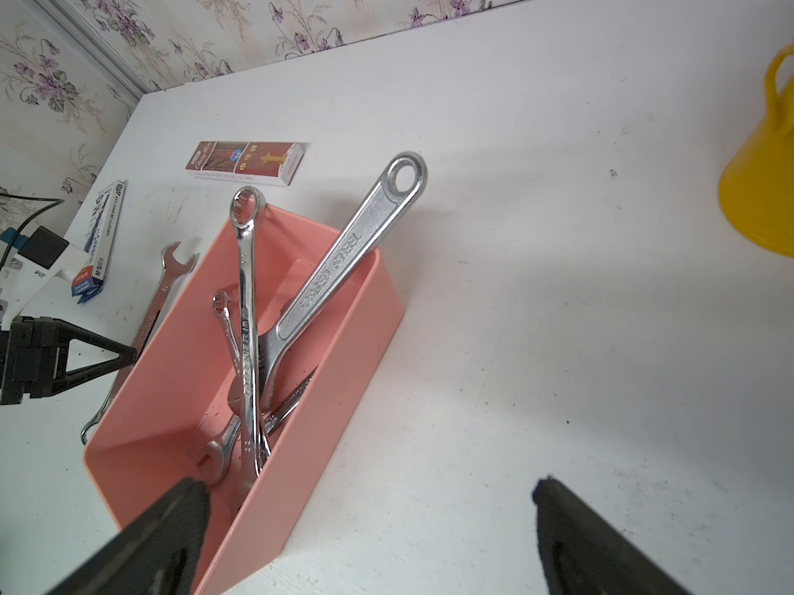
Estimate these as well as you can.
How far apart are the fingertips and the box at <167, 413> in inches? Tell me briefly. approx 11.0 inches
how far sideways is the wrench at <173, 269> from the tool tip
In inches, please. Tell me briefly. It comes to 9.5 inches to the left.
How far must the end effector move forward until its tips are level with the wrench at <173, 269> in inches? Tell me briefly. 13.6 inches ahead.
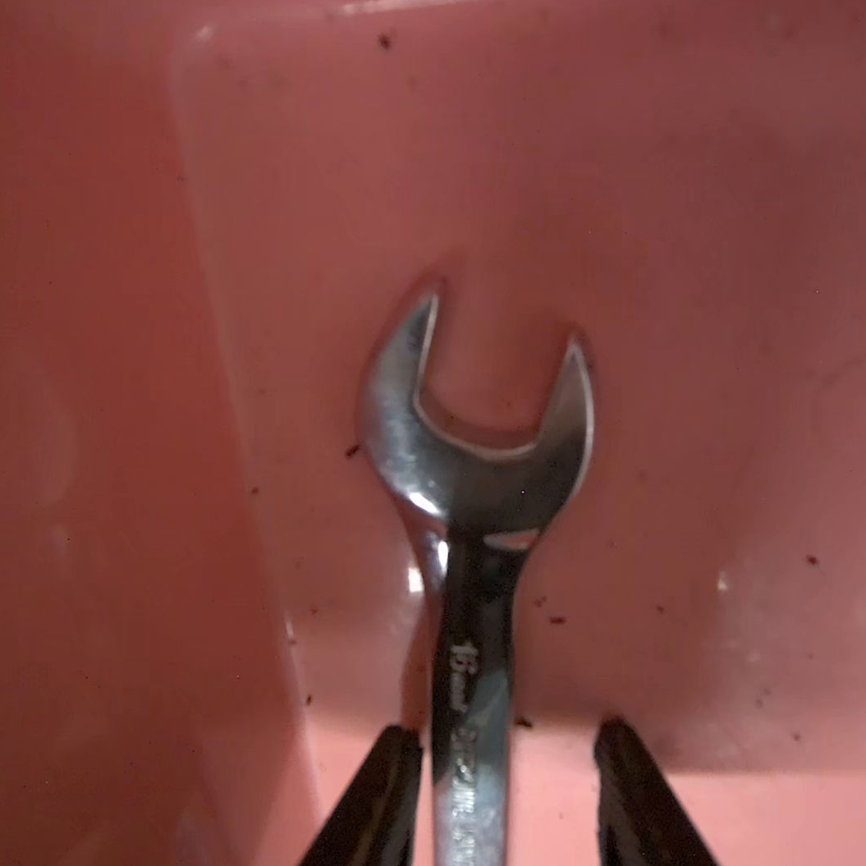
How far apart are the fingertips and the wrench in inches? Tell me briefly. approx 1.8 inches
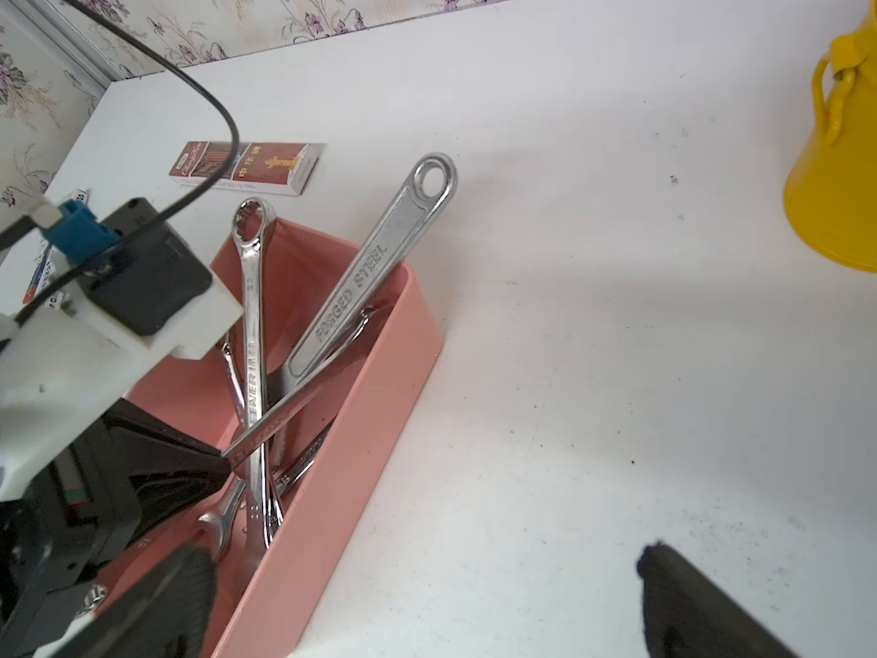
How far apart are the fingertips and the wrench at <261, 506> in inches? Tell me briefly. approx 9.2 inches
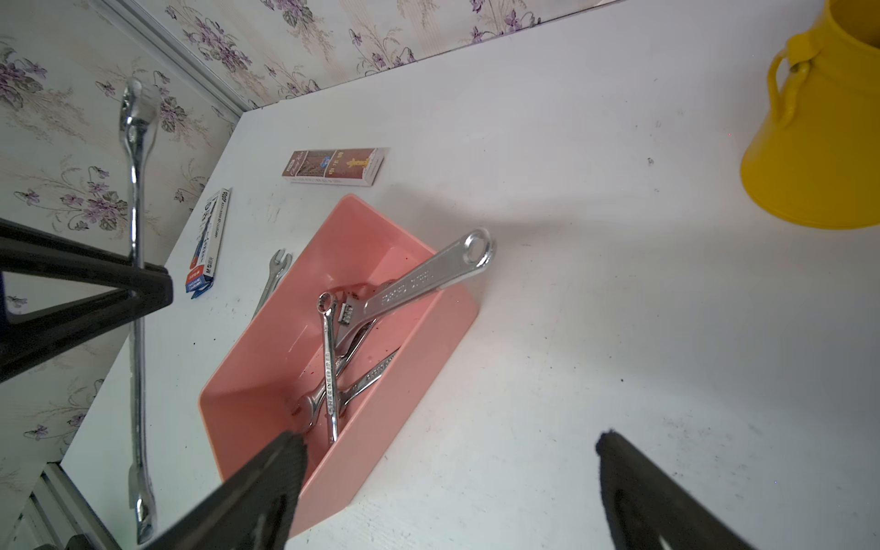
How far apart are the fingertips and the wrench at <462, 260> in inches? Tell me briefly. approx 4.6 inches
